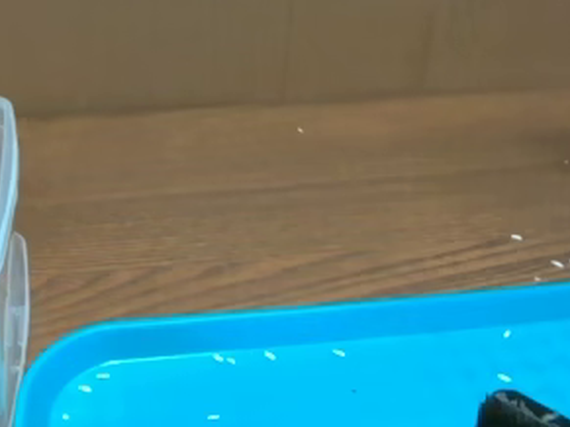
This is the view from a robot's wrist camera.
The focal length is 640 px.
- camera to the surface at (463, 132) distance pls
A rough figure will do.
- Approximately 24 in.
- The surface at (312, 347) or the surface at (523, 100): which one is nearer the camera?
- The nearer one is the surface at (312, 347).
- What's the depth of the surface at (343, 181) in this frame? A rough figure will do.
- Its depth is about 20 in.
- distance from the surface at (463, 132) to the surface at (312, 347)? A rough figure will do.
- Best guess: 13 in.
- How far away from the viewer does the surface at (179, 273) sit? A rough figure will do.
- It's roughly 16 in from the lens.
- Report the depth value at the surface at (134, 306). A rough figure will do.
- Maybe 14 in.
